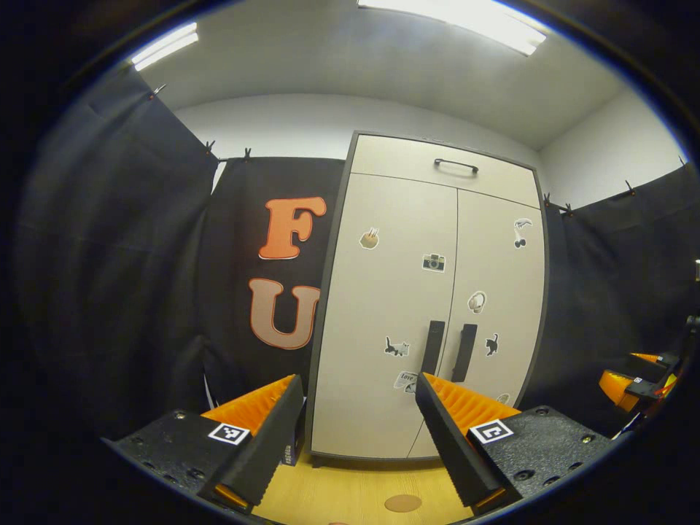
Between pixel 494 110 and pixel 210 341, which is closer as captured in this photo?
pixel 210 341

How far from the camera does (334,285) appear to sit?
0.455 meters

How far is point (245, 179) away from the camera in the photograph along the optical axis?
3.265 feet

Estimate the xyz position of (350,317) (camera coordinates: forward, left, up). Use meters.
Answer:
(0.440, 0.000, -0.121)

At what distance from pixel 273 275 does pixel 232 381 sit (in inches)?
22.94

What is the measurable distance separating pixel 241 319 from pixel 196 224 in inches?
19.83

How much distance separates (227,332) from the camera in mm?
843

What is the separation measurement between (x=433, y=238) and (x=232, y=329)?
0.859m

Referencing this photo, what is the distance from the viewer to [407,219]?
0.477 meters

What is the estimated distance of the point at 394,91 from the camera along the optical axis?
58.02 inches

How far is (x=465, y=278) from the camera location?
1.453 feet

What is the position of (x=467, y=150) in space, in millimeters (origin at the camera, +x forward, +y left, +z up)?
(521, -321, 357)

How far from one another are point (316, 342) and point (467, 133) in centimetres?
210.0

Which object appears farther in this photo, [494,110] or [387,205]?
[494,110]

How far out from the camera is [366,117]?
4.720 feet

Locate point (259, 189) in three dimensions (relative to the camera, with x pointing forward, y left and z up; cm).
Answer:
(97.8, 42.3, 38.1)

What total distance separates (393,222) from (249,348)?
80.0 cm

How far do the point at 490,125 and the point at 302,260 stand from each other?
225.2cm

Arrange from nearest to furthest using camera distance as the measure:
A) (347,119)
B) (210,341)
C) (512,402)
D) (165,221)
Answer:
(512,402)
(165,221)
(210,341)
(347,119)

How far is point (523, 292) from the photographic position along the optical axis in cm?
41.9

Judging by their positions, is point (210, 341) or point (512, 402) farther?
point (210, 341)

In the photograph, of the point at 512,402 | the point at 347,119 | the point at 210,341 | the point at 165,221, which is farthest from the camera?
the point at 347,119

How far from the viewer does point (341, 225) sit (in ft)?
1.568
